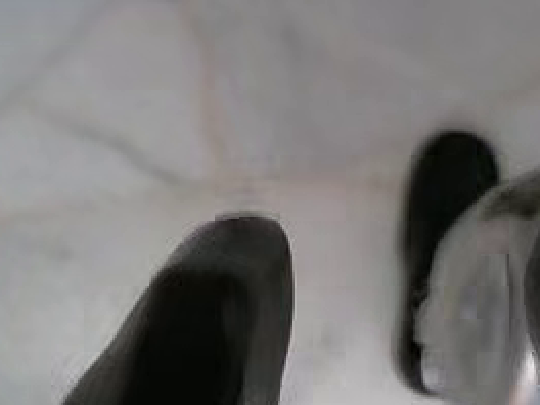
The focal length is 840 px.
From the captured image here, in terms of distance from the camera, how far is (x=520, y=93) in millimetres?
610

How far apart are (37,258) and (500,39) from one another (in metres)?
0.394

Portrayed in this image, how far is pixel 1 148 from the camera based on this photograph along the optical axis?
26.48 inches

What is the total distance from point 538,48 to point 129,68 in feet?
1.011

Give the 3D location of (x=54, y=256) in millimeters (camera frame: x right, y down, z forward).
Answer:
(-168, 42, 677)

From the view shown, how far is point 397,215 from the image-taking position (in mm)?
635

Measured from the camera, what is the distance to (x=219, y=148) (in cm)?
64.6

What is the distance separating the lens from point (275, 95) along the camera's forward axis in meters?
0.635

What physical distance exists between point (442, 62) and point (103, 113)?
261mm

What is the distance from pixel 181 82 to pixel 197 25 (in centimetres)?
4.5

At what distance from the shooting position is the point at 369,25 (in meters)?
0.619

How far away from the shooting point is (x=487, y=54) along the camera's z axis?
610 millimetres

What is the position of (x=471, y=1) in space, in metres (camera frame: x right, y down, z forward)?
(0.148, -0.149, 0.607)

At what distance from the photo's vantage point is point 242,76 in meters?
0.637

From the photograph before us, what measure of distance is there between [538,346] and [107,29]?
1.933ft

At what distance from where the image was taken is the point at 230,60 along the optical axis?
637 mm

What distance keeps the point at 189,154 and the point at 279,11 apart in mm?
128

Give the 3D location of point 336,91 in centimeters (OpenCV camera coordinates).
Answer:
(5.0, -8.4, 62.8)
